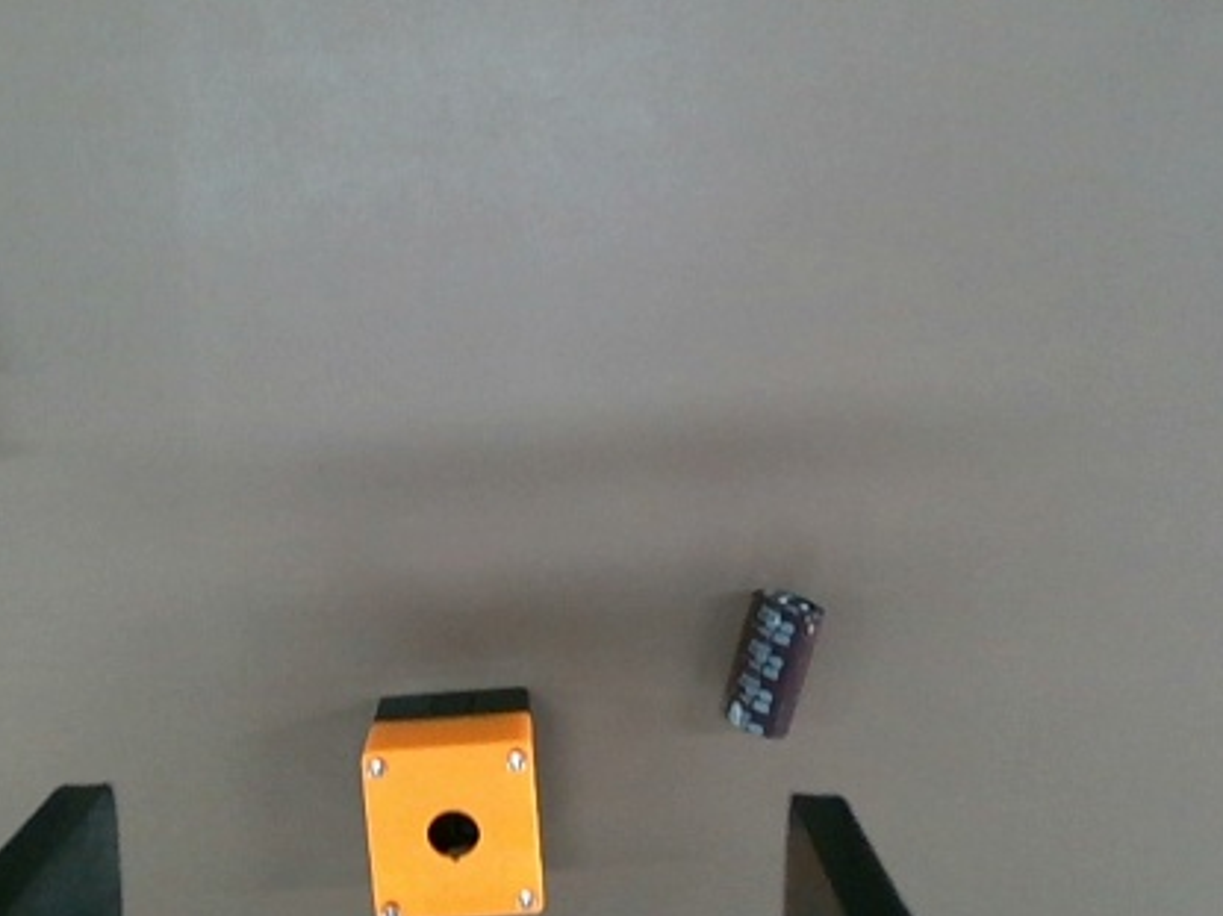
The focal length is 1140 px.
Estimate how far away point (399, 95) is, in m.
0.49
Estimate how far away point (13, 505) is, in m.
0.52
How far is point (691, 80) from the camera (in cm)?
49.7
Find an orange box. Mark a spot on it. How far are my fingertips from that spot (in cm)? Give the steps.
Where the fingertips would meet: at (462, 823), depth ≈ 16.4 cm
Orange box: at (449, 764), depth ≈ 47.6 cm
Forward = object depth − fingertip depth = 47.6 − 16.4 = 31.2 cm
Right of the fingertips ≈ -2.6 cm
Down from the fingertips ≈ 8.9 cm
Distance = √(forward² + right² + down²) = √(31.2² + (-2.6)² + 8.9²) = 32.5 cm
